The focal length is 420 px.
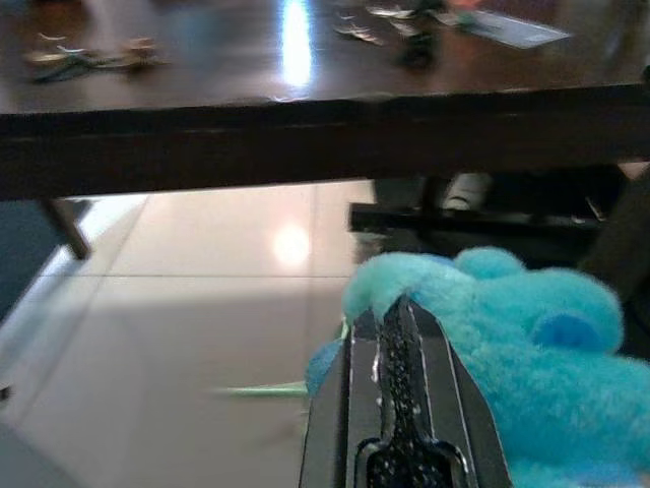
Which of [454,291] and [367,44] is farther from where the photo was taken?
[367,44]

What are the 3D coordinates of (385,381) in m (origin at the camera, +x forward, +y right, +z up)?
(0.079, 0.011, -0.027)

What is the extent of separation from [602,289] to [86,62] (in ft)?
1.279

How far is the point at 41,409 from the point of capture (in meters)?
0.859

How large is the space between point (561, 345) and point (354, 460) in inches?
2.71

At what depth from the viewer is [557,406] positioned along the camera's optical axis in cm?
9.2

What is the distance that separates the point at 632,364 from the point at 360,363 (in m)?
0.072

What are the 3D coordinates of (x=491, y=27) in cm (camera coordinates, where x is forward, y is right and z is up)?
(39.2, 15.5, 20.3)

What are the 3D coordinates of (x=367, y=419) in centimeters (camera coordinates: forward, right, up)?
(7.2, 0.7, -3.1)

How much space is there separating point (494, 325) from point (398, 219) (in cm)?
104.2

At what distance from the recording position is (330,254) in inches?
45.09

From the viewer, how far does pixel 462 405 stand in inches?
2.90

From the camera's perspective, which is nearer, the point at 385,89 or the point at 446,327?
the point at 446,327

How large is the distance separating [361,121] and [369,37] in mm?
124

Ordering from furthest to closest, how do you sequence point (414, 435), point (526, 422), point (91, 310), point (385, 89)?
point (91, 310)
point (385, 89)
point (526, 422)
point (414, 435)

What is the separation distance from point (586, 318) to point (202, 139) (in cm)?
26.3

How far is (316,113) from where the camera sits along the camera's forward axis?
292mm

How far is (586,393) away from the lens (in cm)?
9.3

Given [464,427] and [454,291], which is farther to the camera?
[454,291]

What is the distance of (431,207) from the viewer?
116.1cm

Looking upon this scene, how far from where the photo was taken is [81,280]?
3.743ft

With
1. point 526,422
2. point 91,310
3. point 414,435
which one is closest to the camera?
point 414,435

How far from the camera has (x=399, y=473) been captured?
6.5cm
